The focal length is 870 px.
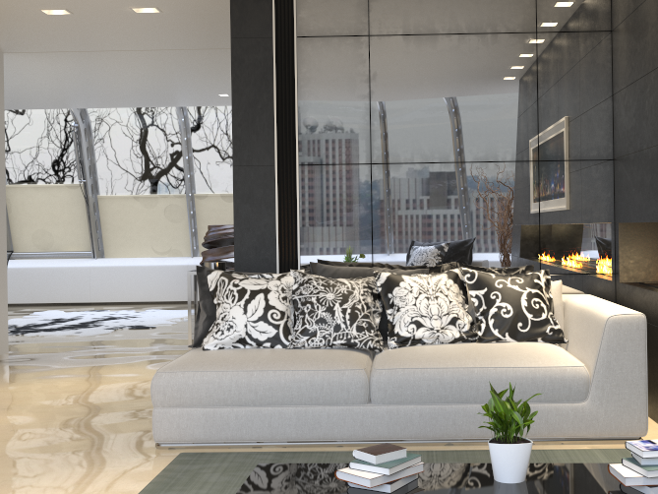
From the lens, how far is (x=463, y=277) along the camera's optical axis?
5.47 m

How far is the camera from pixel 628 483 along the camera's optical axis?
9.98 feet

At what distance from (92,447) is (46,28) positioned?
420 centimetres

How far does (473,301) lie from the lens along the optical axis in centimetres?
534

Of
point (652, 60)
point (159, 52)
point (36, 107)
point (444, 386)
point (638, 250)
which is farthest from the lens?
point (36, 107)

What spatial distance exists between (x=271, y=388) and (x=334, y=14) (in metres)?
2.70

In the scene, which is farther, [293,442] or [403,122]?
[403,122]

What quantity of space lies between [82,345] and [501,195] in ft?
16.6

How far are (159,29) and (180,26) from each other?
0.73ft

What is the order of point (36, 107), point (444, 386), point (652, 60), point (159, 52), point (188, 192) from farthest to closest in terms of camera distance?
point (188, 192)
point (36, 107)
point (159, 52)
point (652, 60)
point (444, 386)

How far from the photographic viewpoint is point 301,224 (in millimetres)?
6003

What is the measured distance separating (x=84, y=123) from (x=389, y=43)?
8822 mm

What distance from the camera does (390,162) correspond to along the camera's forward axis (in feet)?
19.5

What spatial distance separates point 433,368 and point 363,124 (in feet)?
6.69

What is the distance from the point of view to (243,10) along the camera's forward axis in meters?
6.00

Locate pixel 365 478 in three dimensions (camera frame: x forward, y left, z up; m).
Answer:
(3.15, -0.13, -0.83)

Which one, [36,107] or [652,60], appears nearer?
[652,60]

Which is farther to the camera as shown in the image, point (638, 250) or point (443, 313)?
point (638, 250)

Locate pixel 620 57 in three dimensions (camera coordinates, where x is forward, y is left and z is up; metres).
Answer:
(5.59, -1.91, 1.24)

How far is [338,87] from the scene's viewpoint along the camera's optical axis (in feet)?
19.6

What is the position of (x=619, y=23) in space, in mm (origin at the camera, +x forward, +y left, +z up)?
(5601, -1908, 1473)

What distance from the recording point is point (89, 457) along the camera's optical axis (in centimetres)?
460

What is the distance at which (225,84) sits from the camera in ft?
34.5
